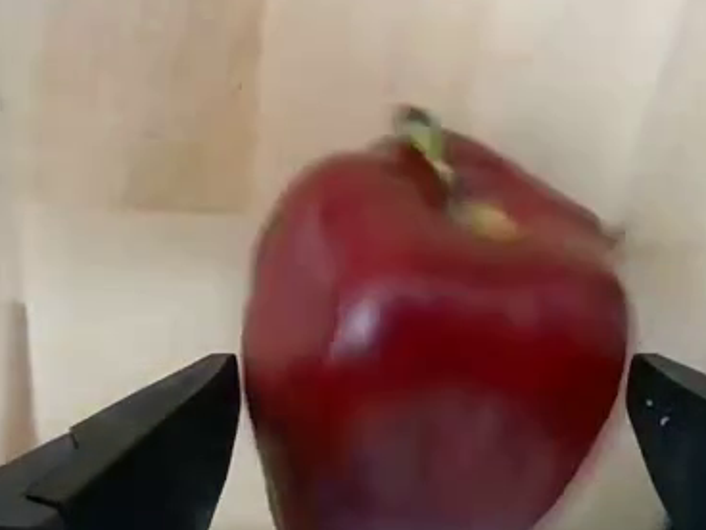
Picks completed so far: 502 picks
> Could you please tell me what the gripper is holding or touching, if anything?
The gripper's black fingers are on either side of a red apple and appear to be holding it or about to grasp it.
> Which would the camera see as farther away: the dark red apple at (x=428, y=360) or the spot at (x=254, y=492)?
The spot at (x=254, y=492).
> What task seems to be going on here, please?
The gripper seems to be picking up or placing an apple.
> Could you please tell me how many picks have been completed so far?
So far, 502 picks have been completed.
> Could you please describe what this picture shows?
A shiny dark red apple with a stem sits between two black gripper fingers above a pale wooden surface.
> Distance from the spot at (x=229, y=168) to the dark red apple at (x=428, y=360), in inches?
2.7 inches.
> Depth reading at the spot at (x=288, y=417), in inches?
3.7 inches.
> Say the depth of the spot at (x=93, y=150). [inches]
5.0 inches.
